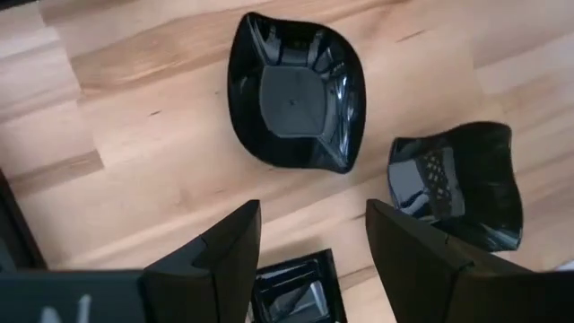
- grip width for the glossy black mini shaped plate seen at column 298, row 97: 0.082 m
